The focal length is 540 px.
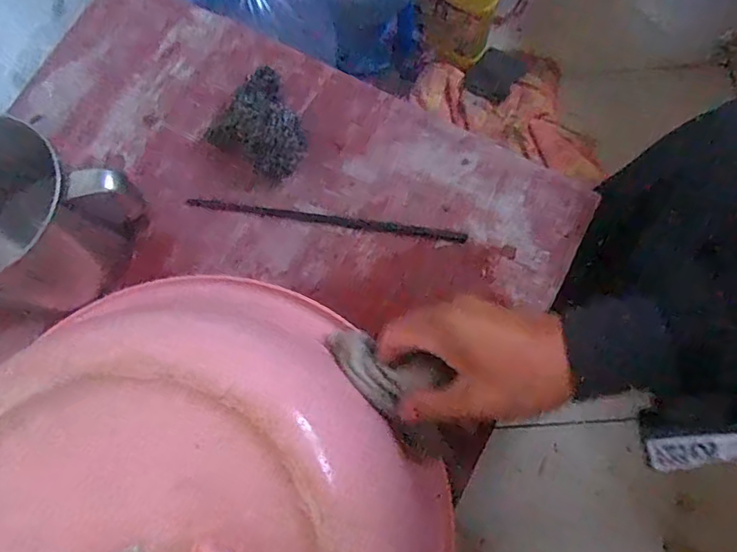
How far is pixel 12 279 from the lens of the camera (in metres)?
0.385

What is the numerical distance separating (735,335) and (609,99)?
0.734 m

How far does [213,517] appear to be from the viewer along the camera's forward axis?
0.928ft

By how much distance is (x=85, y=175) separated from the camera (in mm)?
361

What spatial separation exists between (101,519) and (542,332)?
0.878 feet

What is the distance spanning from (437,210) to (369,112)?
10.8cm

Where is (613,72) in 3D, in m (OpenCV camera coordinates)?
(0.472, -0.393, 1.046)

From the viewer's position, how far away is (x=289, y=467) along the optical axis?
287mm

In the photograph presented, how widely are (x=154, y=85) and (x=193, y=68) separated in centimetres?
3.7

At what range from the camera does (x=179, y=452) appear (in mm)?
293

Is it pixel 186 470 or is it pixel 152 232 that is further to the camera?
pixel 152 232

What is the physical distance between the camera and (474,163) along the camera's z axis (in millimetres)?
465

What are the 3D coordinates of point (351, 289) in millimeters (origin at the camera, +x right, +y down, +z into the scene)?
(-14, 11, 438)

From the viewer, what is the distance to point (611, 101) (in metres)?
1.037

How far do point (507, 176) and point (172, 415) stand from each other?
1.059 ft

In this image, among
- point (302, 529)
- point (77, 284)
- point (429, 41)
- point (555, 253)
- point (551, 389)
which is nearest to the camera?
point (302, 529)

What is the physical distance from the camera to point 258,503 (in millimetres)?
283

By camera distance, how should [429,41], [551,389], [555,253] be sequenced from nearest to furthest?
1. [551,389]
2. [555,253]
3. [429,41]

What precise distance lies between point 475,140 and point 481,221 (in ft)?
0.240

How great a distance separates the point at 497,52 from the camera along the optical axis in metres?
0.957

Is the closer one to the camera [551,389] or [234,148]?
[551,389]

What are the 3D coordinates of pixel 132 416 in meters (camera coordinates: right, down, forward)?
(-0.129, 0.077, 0.297)

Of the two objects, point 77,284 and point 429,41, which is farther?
point 429,41
